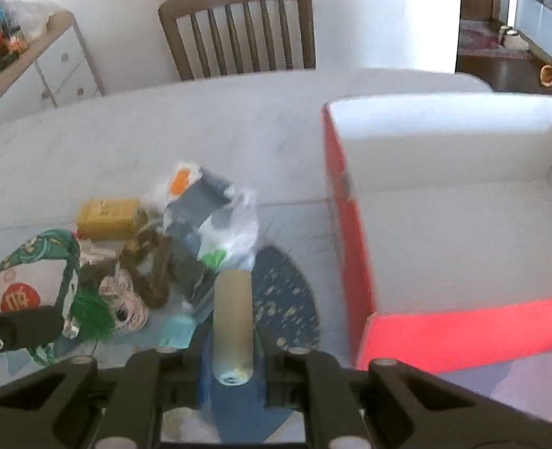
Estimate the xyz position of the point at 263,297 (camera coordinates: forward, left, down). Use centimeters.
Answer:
(34.3, 1.1, 6.3)

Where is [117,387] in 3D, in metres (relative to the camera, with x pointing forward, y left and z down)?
(0.074, 0.033, 0.035)

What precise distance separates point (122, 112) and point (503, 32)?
2.81m

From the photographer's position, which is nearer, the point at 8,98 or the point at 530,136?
the point at 530,136

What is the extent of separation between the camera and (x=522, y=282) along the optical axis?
31.7 cm

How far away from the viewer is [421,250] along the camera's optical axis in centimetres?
35.5

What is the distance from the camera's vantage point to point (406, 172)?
1.295 feet

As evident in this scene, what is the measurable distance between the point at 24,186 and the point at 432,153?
0.55m

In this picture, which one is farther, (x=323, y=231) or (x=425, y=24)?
(x=425, y=24)

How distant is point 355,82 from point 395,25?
0.81 metres

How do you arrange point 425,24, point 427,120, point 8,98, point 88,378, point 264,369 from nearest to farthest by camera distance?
1. point 88,378
2. point 264,369
3. point 427,120
4. point 8,98
5. point 425,24

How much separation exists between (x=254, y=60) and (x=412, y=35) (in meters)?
0.55

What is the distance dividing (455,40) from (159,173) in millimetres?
1228

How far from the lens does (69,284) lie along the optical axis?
179 millimetres

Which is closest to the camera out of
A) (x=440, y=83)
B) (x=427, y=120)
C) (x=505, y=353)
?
(x=505, y=353)

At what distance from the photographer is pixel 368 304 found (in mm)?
209

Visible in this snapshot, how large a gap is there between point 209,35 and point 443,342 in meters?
1.17

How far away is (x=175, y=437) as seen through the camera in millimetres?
263

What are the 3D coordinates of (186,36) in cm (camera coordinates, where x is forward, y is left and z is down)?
(112.4, 26.7, -59.2)

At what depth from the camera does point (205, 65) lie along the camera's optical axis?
119.3cm

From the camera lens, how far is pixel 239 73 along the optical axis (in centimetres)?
123.2

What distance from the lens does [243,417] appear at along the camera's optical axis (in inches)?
10.71

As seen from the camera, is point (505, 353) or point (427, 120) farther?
point (427, 120)
